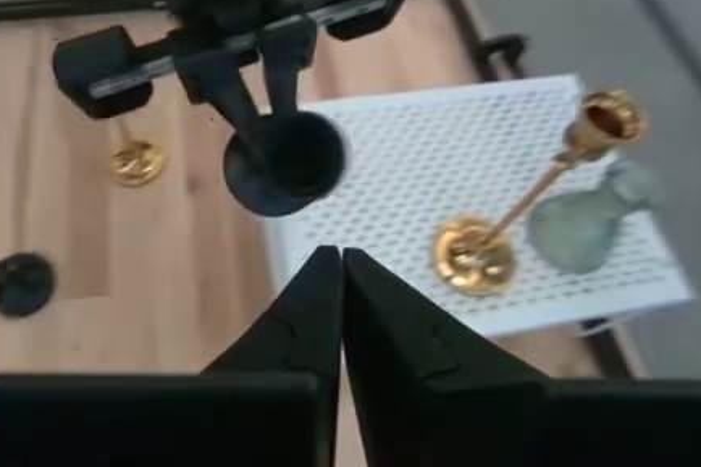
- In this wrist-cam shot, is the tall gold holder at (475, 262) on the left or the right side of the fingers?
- Right, judging by the image.
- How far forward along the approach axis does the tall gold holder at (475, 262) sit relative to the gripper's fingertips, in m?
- Approximately 0.261m.
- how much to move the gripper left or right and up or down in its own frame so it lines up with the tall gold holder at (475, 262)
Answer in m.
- The gripper should go 0.132m right and 0.149m down.
